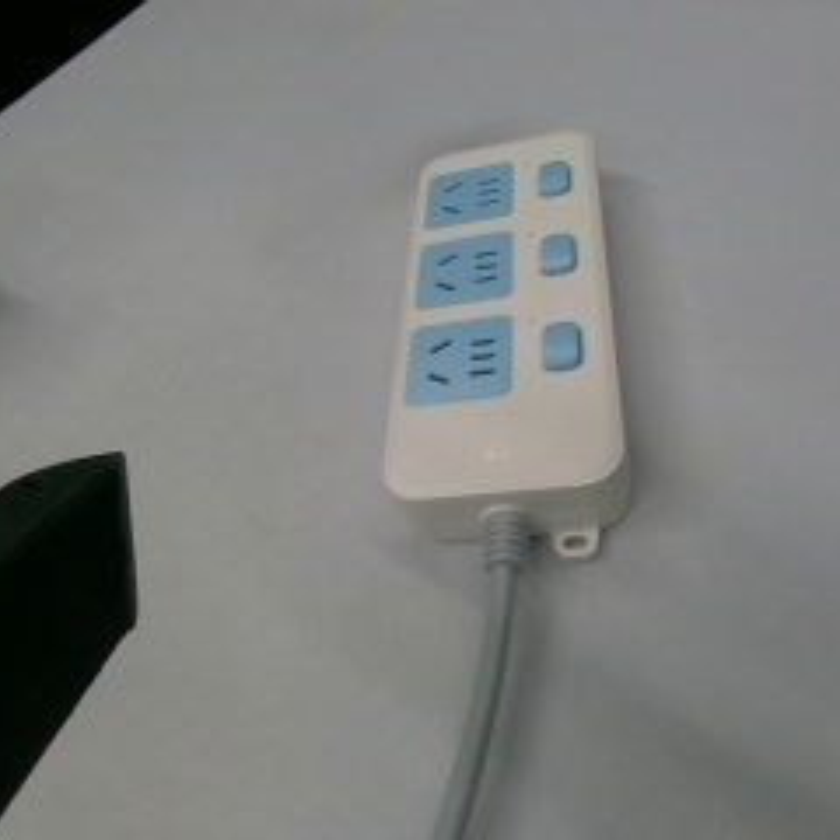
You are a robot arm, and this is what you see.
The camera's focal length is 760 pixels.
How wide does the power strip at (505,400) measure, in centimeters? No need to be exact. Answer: 7 cm.
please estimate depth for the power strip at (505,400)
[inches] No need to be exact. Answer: 9 in.
